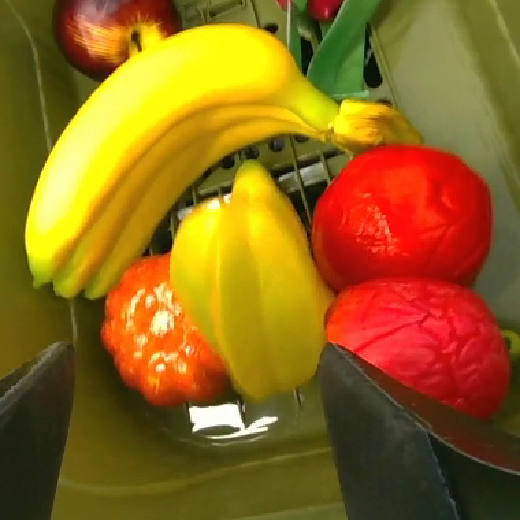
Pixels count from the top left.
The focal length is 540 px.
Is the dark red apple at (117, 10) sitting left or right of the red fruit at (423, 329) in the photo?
left
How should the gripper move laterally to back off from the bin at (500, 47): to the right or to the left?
left
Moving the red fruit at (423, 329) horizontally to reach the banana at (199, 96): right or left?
left
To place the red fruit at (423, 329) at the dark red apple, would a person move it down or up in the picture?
up
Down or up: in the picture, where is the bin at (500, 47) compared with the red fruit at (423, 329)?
up
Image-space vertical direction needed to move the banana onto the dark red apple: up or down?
up
